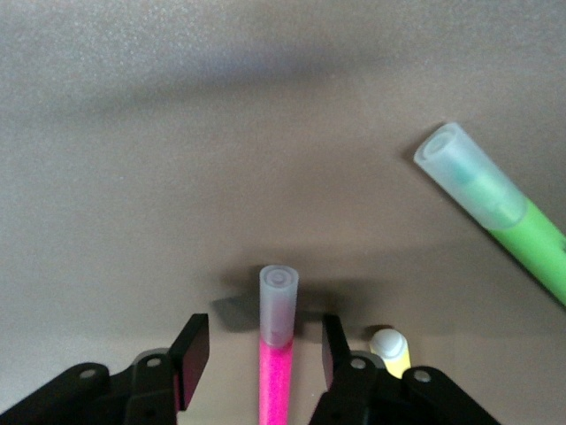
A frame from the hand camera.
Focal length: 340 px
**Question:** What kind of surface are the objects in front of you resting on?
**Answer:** A plain, smooth greyish-beige surface

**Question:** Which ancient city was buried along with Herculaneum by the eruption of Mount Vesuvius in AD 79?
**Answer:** Pompeii

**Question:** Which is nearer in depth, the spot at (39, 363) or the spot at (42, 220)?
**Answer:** spot at (42, 220)

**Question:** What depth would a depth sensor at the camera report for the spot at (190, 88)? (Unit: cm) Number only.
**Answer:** 11.0

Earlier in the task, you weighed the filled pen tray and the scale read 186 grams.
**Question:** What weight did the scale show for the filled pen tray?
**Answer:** The scale showed 186 grams.

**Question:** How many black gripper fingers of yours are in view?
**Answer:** Two of my black gripper fingers are in view.

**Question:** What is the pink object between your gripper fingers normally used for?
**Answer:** Highlighting or marking text

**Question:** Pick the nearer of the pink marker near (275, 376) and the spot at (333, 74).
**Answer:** spot at (333, 74)

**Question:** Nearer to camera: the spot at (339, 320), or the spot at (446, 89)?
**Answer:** spot at (446, 89)

